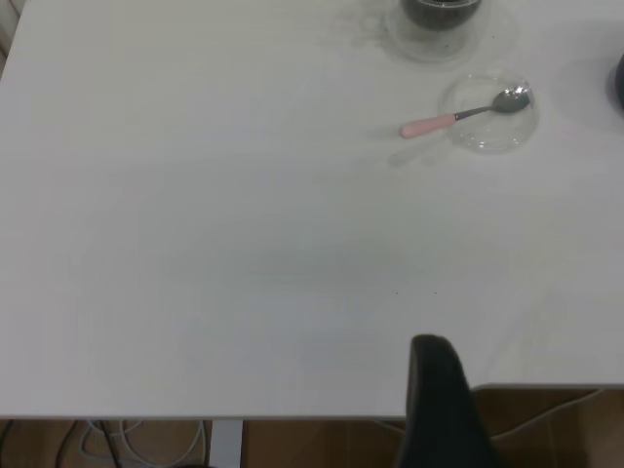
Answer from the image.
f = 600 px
Which has the larger depth value, the spot at (x=181, y=256) or the spot at (x=193, y=60)?
The farther one is the spot at (x=193, y=60).
For the log: distance between the spot at (x=454, y=309) and the spot at (x=189, y=235)?
Somewhere around 23 centimeters.
Checking: how far is the spot at (x=189, y=235) from my camera right now?
Maybe 51 centimeters.
For my depth test, please say which of the spot at (x=454, y=309) and the spot at (x=124, y=140) is the farther object.
The spot at (x=124, y=140) is deeper.
